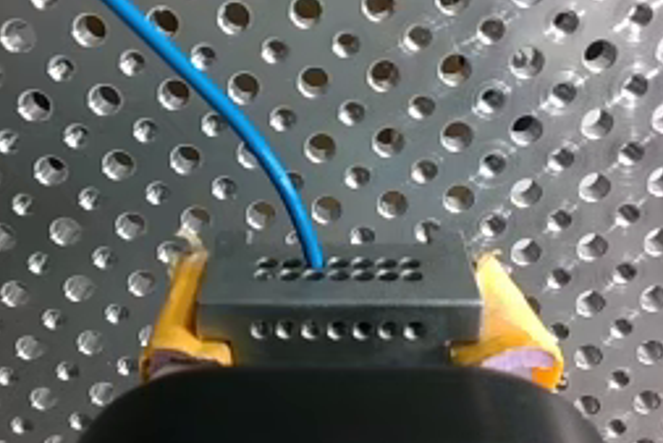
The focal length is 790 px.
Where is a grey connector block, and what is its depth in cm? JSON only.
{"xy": [378, 308], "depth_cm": 11.2}
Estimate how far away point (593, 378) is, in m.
0.262
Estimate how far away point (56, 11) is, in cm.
21.4
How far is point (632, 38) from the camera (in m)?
0.219
